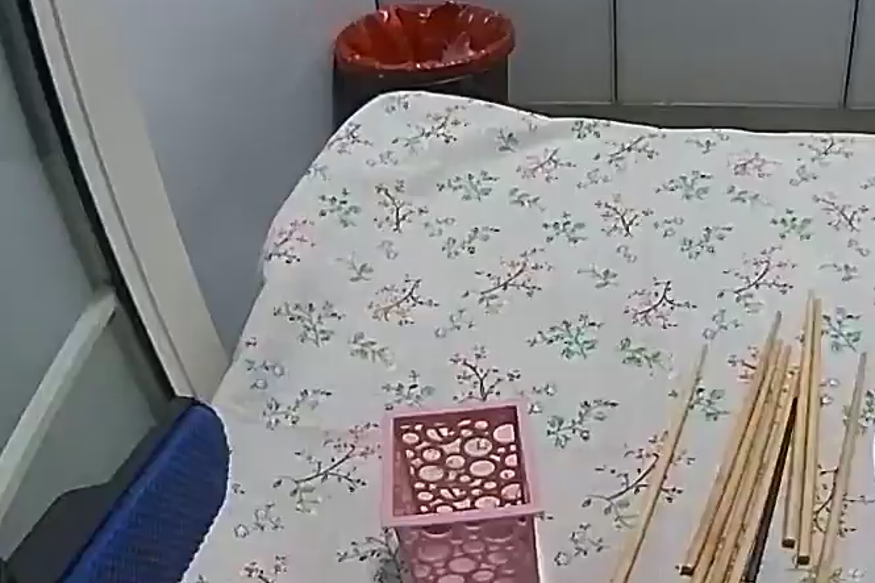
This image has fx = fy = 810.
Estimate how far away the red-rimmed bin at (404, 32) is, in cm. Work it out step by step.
Actual size ≈ 25.1 cm
Opposite edges: (333, 68), (513, 45)
Size in the image = √((513 − 333)² + (68 − 45)²) = 181 px
Distance from the camera = focal length × actual size ÷ size in the image = 810 × 25.1 ÷ 181 = 112.3 cm
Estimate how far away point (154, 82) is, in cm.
68.8
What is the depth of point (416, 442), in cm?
42.1
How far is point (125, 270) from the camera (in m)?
0.453
